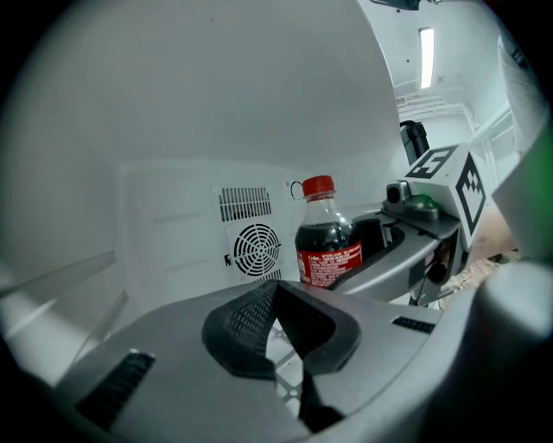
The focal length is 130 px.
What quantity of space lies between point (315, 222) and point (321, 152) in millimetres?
165

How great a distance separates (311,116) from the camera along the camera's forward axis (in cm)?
13.2

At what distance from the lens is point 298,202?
26.7 centimetres

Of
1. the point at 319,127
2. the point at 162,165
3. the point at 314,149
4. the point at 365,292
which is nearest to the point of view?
the point at 365,292

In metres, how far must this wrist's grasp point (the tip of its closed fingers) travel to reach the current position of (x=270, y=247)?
0.10

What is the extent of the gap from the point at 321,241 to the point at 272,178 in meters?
0.16

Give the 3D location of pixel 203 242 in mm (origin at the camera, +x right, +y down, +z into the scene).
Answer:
(-92, 27, 147)

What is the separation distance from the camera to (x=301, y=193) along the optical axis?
27.3 cm

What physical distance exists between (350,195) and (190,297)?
0.31m

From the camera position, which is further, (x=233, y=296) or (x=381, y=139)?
(x=381, y=139)

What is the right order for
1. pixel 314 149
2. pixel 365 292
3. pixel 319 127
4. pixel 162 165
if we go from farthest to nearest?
pixel 314 149 → pixel 319 127 → pixel 162 165 → pixel 365 292

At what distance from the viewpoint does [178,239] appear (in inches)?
5.05

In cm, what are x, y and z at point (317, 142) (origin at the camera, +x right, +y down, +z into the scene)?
(6.2, -12.3, 18.1)

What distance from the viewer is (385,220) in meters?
0.13

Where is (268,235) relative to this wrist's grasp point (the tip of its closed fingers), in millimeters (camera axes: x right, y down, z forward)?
(-23, -30, 97)

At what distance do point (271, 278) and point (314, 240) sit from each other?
0.14 metres

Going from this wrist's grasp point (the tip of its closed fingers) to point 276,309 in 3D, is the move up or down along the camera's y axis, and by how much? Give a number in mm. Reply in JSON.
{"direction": "down", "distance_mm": 23}

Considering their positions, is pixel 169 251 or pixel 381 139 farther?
pixel 381 139

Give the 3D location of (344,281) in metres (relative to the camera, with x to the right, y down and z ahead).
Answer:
(0.046, 0.042, 0.079)

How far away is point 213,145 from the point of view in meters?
0.14

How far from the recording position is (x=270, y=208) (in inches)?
8.61

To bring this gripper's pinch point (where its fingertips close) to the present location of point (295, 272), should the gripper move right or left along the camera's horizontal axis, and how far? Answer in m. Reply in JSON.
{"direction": "right", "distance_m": 0.026}

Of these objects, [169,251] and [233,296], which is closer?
[233,296]

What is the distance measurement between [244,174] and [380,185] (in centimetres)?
23.5

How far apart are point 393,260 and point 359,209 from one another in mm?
185

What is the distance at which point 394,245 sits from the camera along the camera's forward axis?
3.25 inches

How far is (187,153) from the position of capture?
0.13 metres
